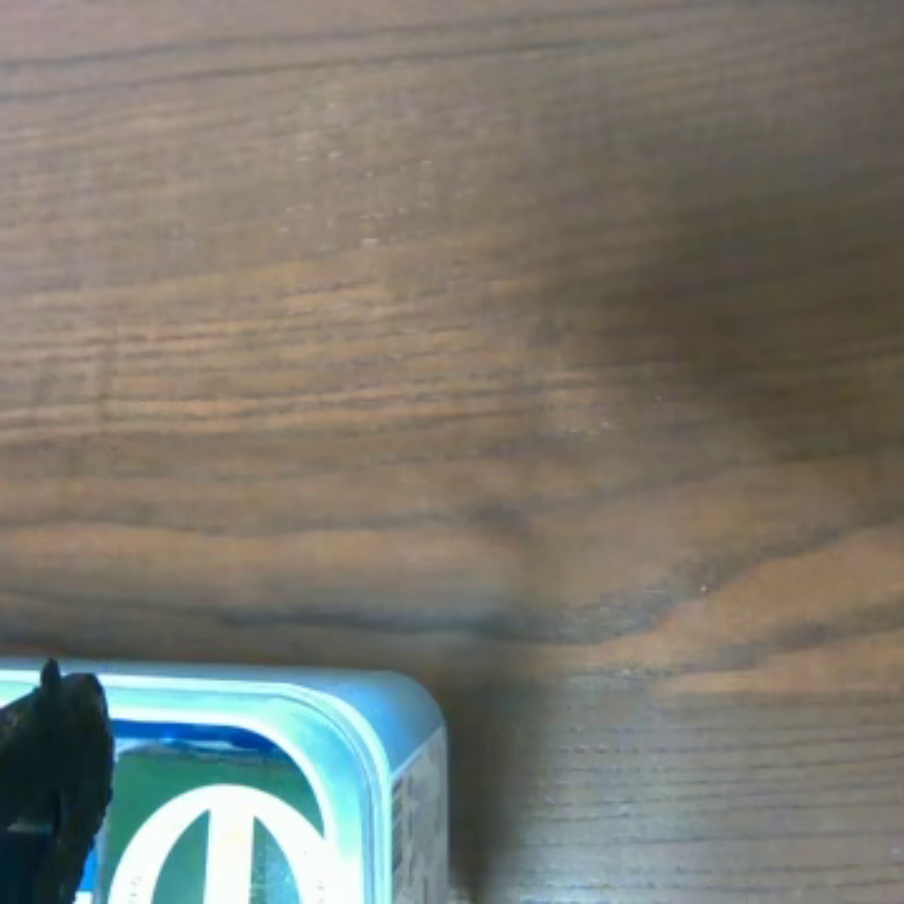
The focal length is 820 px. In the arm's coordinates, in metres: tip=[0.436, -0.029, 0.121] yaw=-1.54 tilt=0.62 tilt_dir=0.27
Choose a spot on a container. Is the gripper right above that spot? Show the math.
Container: at (282, 819)
Going straight down, the gripper lands at: (594, 658)
Error right in the picture ≈ -0.061 m
Error up in the picture ≈ -0.030 m
Picture right, in the arm's axes = (cos(yaw), sin(yaw)) = (cos(-1.54), sin(-1.54)) = (0.031, -1.000)
Picture up, in the arm's axes = (-sin(yaw), cos(yaw)) = (1.000, 0.031)
Move = error right * picture right + error up * picture up = -0.061 * (0.031, -1.000) + (-0.030) * (1.000, 0.031) = (-0.032, 0.060) m
New position = tip + move = (0.436, -0.029) + (-0.032, 0.060) = (0.404, 0.031) m
Length of the move = sqrt((-0.032)^2 + 0.060^2) = 0.068 m
Lined up (within 0.02 m)? 0.068 >= 0.02, so no
